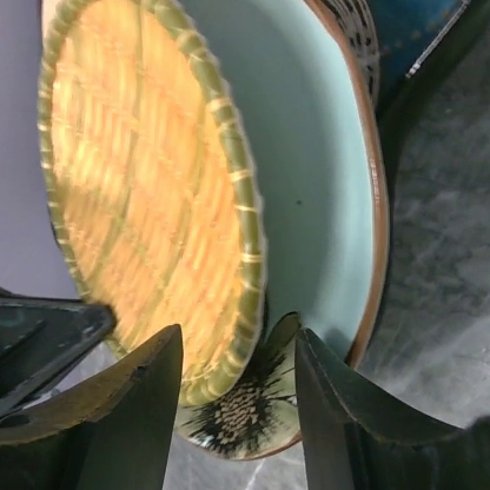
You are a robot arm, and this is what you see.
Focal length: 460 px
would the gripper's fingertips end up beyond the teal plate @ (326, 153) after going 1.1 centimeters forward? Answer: No.
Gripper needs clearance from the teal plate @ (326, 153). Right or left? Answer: left
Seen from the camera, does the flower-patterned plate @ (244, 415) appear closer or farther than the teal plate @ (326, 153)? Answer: farther
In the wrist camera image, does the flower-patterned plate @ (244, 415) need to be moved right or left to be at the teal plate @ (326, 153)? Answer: right
